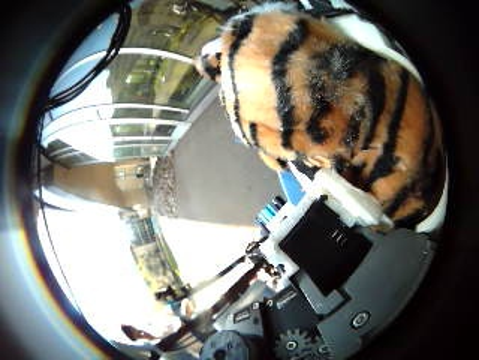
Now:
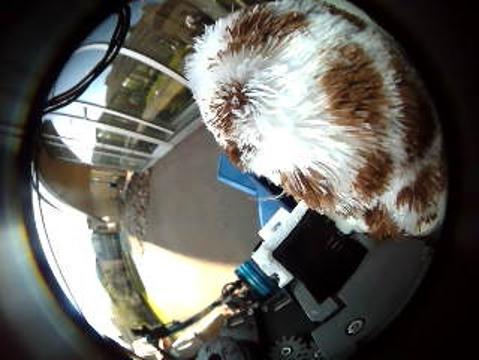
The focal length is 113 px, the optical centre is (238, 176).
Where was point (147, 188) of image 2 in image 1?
[172, 169]
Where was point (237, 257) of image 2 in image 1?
hidden
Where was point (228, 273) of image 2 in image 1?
[252, 233]
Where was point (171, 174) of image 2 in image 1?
[193, 151]
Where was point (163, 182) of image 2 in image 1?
[187, 160]
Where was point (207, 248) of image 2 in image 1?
[233, 213]
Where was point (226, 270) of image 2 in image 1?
[251, 230]
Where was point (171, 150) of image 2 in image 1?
[189, 128]
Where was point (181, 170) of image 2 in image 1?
[202, 144]
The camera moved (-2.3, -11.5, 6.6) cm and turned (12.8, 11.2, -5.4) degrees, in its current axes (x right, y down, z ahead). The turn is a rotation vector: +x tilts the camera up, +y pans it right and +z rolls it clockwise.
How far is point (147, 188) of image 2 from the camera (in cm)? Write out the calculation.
Same point in image 1: (172, 169)
Lens distortion: too large to triangulate
Estimated depth ~ 316.6 cm
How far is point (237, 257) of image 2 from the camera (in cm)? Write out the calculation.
Same point in image 1: hidden, so can't triangulate
Estimated depth ~ 118.9 cm
